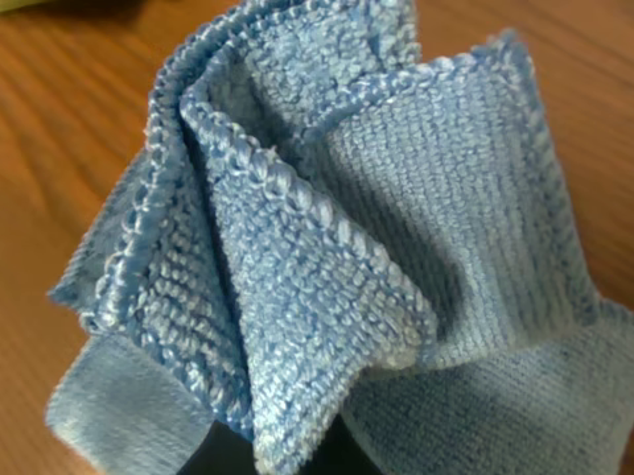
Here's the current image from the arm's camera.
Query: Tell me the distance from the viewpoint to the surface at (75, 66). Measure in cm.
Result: approximately 20.4 centimetres
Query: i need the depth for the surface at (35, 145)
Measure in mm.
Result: approximately 186 millimetres
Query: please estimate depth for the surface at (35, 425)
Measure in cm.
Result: approximately 14.0 centimetres
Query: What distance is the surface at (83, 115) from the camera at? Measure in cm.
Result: approximately 19.1 centimetres
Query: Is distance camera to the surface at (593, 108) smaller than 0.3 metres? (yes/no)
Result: yes
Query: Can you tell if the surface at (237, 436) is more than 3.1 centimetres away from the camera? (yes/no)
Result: yes
